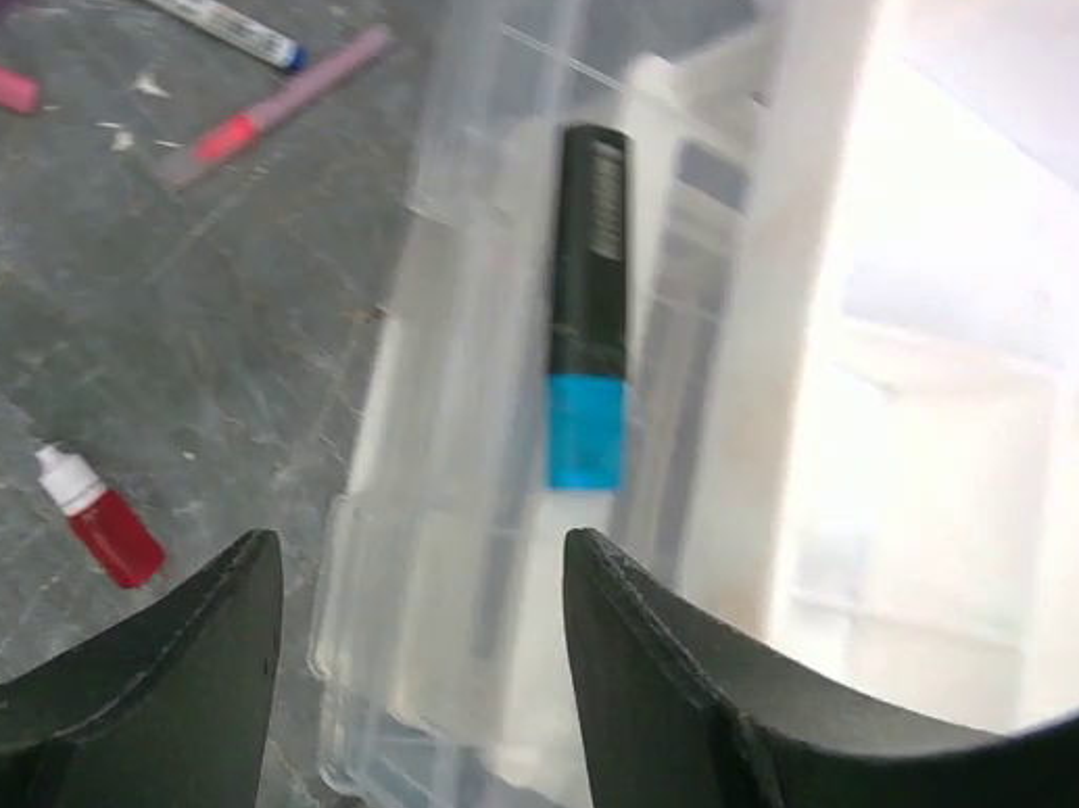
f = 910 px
Q1. Sliding the red bottle @ [107, 525] away from the blue-capped marker @ [587, 330]? Push it left or right, as the camera sees it?
A1. left

Q2. Sorting the red bottle @ [107, 525] and the blue-capped marker @ [587, 330] by pixel x in descending order, which comes first, the red bottle @ [107, 525] or the blue-capped marker @ [587, 330]?
A2. the blue-capped marker

Q3. Where should a highlight box go to cover the pink marker @ [249, 126], right or left?
A3. left

